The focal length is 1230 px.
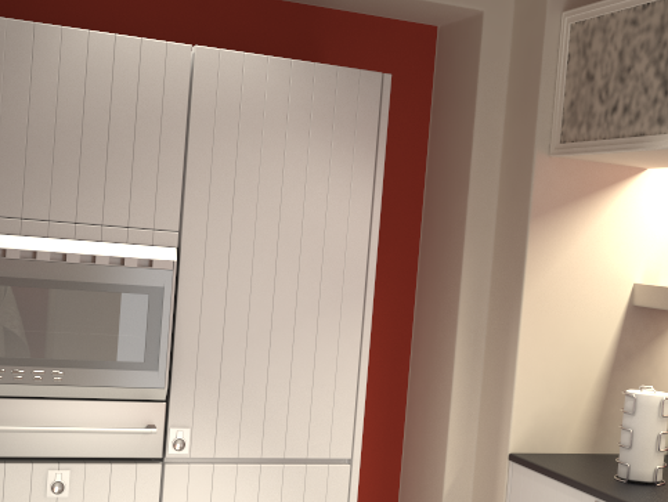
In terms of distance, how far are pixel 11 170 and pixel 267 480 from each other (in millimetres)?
1240

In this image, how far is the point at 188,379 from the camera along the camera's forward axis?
3.89 m

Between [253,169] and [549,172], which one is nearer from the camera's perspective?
[253,169]

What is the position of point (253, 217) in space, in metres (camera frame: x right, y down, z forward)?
(-0.25, -0.10, 3.93)

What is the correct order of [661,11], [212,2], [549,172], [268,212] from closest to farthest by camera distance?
[661,11]
[268,212]
[549,172]
[212,2]

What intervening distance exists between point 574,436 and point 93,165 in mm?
1928

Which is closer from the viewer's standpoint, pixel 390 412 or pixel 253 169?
pixel 253 169

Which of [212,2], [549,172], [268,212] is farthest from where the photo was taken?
[212,2]

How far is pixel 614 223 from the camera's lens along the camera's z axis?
173 inches

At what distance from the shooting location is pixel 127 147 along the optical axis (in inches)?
150

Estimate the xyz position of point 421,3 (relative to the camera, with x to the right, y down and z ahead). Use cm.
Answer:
(32, -90, 448)

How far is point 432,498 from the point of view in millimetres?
4602

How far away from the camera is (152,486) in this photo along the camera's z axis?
386cm

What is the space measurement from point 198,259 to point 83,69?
66 cm

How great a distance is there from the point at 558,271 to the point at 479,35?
92 centimetres

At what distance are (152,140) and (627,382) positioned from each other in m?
1.92

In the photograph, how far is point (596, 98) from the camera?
4036mm

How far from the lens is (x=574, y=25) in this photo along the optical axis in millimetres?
4220

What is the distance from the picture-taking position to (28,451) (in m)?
3.75

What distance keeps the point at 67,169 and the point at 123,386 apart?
671 millimetres

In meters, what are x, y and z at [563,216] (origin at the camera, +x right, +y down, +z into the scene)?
(0.82, -0.12, 4.32)

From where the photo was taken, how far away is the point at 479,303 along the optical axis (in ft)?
14.8

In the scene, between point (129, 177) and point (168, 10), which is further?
point (168, 10)
